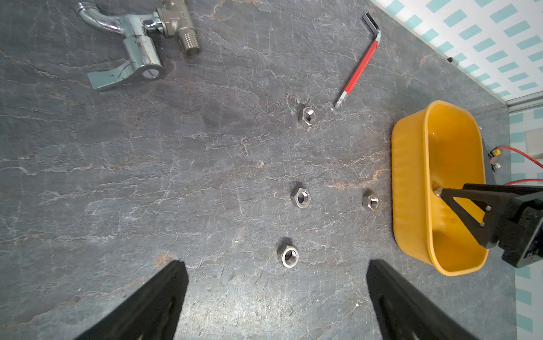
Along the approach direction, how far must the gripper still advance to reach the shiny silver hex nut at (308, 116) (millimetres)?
211 mm.

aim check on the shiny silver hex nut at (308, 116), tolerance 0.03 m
No.

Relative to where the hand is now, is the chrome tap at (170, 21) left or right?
Left.

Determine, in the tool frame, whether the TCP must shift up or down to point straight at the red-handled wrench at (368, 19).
Up.

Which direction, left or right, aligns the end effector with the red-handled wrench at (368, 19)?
Right.

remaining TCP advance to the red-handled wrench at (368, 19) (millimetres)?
351 mm.

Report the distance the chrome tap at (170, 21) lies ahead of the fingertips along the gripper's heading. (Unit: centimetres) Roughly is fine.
18 cm.

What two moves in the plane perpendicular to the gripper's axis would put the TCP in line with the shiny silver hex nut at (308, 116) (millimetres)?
Right 51 mm and up 24 mm.

